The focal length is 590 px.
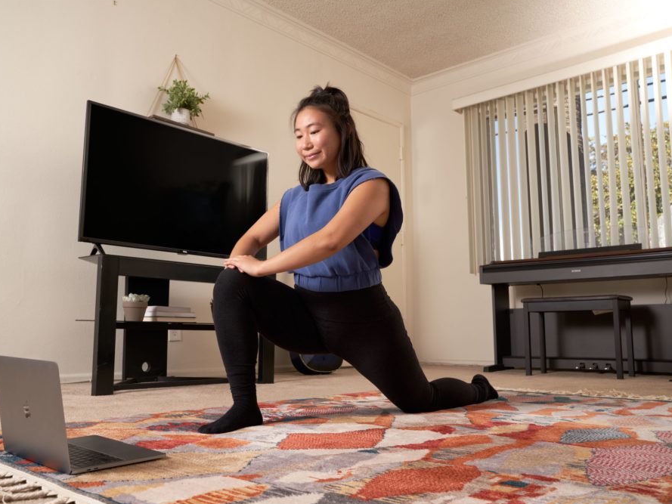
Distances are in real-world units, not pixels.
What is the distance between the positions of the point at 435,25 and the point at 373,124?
38.6 inches

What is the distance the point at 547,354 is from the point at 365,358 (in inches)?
120

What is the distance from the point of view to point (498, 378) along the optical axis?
3456 millimetres

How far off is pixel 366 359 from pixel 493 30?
398 centimetres

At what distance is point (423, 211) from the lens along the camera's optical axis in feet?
18.0

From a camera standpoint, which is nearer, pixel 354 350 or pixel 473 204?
pixel 354 350

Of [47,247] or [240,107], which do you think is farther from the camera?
[240,107]

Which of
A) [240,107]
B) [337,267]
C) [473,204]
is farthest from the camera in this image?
[473,204]

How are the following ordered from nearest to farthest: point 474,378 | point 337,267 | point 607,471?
1. point 607,471
2. point 337,267
3. point 474,378

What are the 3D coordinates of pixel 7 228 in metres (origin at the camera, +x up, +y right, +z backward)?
(0.11, -1.60, -2.80)

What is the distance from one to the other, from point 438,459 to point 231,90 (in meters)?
3.42

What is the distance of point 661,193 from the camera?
4.16 m

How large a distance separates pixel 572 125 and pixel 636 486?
425 centimetres

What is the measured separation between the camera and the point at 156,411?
1.81m

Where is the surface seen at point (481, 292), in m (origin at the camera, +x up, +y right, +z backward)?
(-0.34, 1.23, -5.00)

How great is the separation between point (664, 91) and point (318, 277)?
153 inches

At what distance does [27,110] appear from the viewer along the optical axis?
9.65 feet

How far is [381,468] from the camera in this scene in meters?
0.98

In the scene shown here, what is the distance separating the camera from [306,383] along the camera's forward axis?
2.97 metres

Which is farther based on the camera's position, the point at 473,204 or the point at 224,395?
the point at 473,204

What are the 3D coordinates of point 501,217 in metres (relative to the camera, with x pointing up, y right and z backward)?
(0.28, 1.37, -4.92)

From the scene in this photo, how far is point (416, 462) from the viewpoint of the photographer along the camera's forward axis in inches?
40.4

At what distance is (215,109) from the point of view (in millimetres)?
3854
